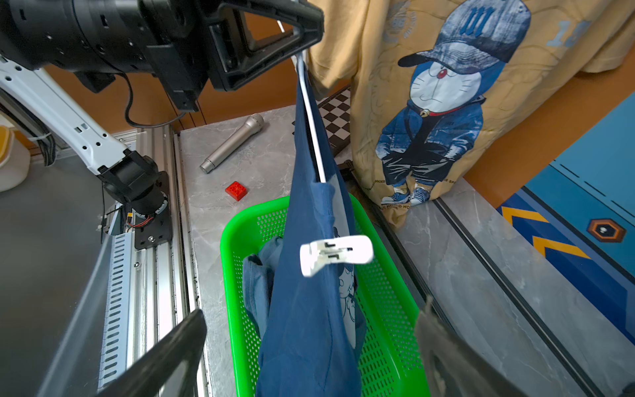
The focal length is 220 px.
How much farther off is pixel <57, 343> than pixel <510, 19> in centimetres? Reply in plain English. By about 8.7 cm.
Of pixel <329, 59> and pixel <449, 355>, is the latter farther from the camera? no
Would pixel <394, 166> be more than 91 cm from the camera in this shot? no
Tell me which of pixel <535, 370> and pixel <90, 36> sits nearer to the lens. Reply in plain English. Pixel <90, 36> is nearer.
